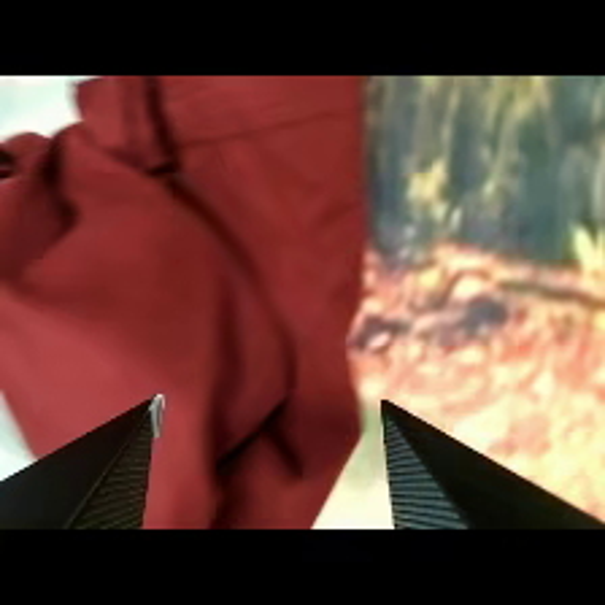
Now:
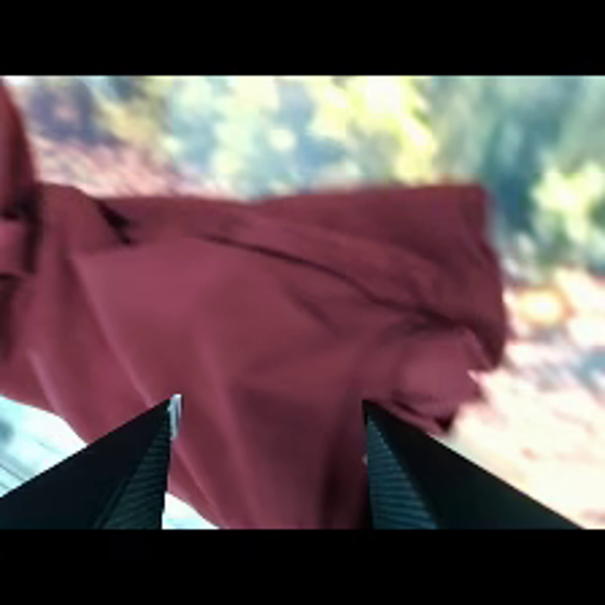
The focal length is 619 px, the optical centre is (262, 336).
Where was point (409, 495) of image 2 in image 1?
on the gripper
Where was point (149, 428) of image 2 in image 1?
on the gripper
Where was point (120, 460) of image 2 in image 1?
on the gripper
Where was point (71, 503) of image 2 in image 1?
on the gripper
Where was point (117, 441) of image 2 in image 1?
on the gripper
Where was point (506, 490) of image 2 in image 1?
on the gripper
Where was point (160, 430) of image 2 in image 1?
on the gripper
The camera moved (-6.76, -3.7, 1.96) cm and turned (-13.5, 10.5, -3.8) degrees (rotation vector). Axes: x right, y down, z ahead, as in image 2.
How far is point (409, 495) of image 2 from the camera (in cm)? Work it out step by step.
Match in image 1: it moves with the camera, so can't triangulate
Estimated depth ≈ 15.6 cm
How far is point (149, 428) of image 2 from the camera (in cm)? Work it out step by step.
Match in image 1: it moves with the camera, so can't triangulate
Estimated depth ≈ 17.4 cm
